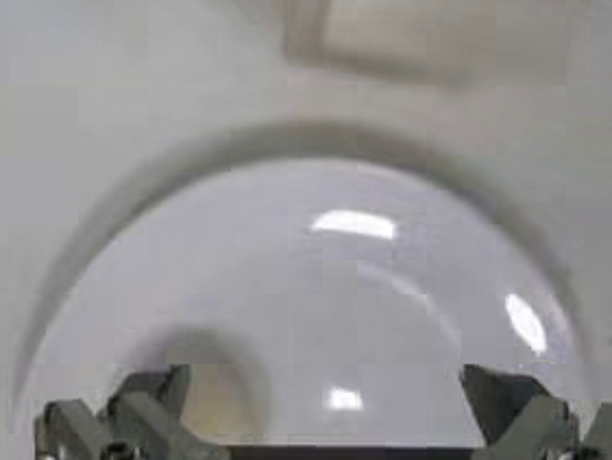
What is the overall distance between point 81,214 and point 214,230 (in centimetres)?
7.6

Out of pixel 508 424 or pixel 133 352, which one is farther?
pixel 133 352

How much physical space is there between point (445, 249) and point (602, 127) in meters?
0.129

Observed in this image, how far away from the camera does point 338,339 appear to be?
406mm

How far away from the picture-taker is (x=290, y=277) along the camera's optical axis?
400 mm

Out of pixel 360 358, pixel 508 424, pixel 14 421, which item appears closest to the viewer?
pixel 508 424

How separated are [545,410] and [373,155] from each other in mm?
250

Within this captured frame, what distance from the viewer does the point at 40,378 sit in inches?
14.49

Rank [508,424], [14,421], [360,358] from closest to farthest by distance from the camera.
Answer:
[508,424]
[14,421]
[360,358]

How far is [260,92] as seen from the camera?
0.406m

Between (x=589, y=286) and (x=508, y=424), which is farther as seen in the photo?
(x=589, y=286)

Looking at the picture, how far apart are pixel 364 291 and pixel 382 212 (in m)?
0.046

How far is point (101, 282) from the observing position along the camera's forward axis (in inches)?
14.67

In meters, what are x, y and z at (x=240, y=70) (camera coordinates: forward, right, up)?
(0.405, -0.038, 0.091)

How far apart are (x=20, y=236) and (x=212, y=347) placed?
0.122 meters

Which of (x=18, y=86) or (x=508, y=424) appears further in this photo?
(x=18, y=86)

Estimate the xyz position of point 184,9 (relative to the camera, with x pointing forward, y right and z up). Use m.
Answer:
(0.400, -0.070, 0.125)

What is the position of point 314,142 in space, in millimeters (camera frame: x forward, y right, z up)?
(410, 5, 50)

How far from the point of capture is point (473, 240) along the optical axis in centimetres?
39.8

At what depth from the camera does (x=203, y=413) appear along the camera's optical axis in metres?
0.392

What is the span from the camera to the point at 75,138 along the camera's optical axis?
15.46 inches

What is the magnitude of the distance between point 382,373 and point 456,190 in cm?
11.5

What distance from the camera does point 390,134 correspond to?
416 mm
